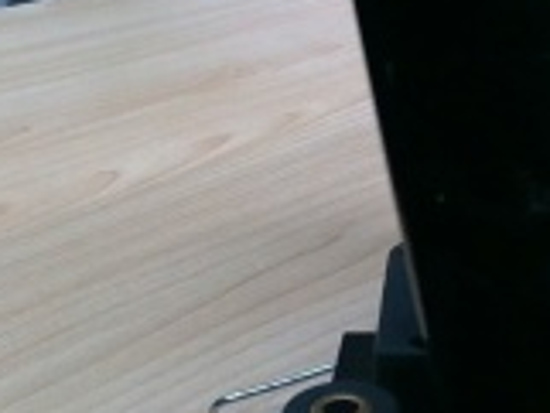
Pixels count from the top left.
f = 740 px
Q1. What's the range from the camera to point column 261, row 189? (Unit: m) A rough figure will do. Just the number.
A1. 0.30

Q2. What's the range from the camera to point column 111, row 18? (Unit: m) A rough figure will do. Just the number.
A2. 0.48

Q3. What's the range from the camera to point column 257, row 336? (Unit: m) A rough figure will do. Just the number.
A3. 0.23

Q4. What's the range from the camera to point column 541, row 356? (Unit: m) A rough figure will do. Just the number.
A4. 0.06

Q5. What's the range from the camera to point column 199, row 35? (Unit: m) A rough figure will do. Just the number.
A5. 0.45

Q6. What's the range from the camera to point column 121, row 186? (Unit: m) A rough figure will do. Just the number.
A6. 0.31

